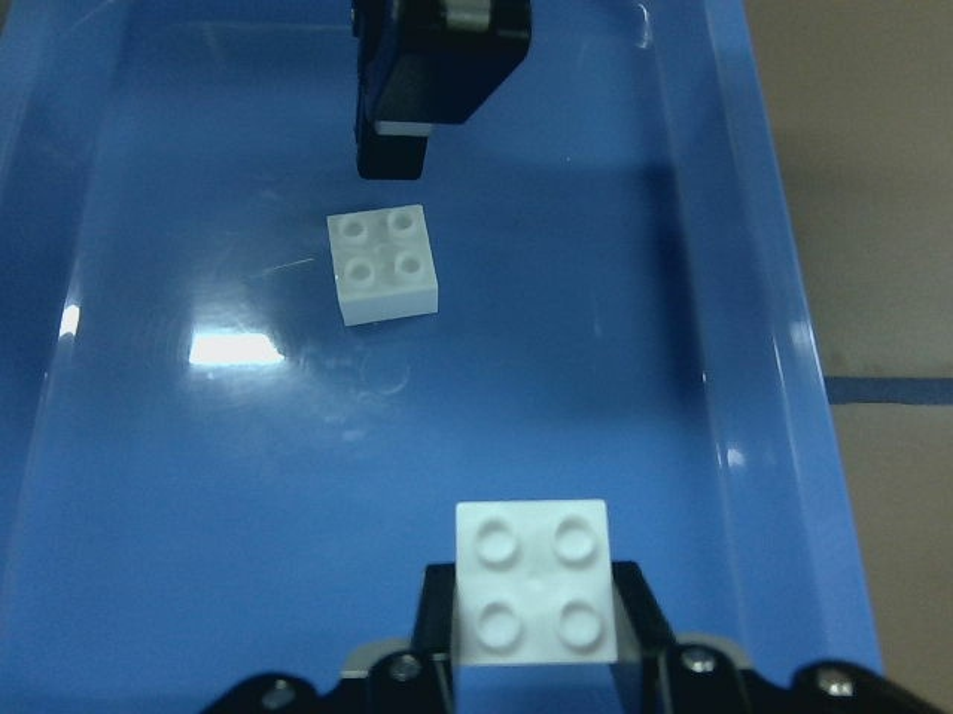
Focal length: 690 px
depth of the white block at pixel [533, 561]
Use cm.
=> Roughly 14.1 cm.
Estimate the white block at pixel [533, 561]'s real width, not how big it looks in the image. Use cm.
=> Maybe 3.1 cm.
